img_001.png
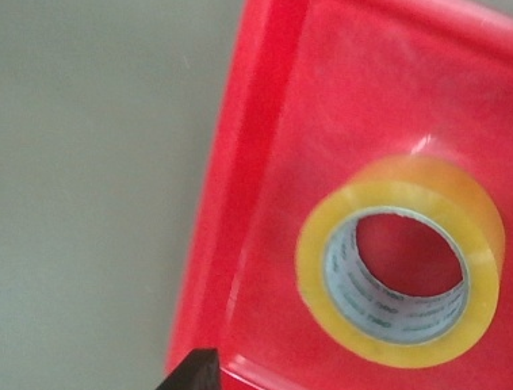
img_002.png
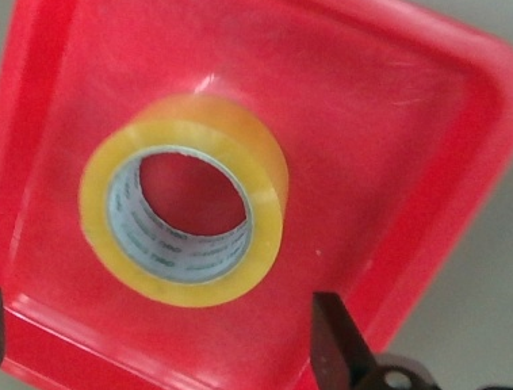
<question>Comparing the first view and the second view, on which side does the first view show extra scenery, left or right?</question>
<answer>Left</answer>
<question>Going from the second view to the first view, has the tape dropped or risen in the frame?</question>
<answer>Dropped</answer>
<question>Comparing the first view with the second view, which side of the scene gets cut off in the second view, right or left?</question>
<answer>Left</answer>
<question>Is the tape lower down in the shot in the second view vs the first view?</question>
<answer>No</answer>
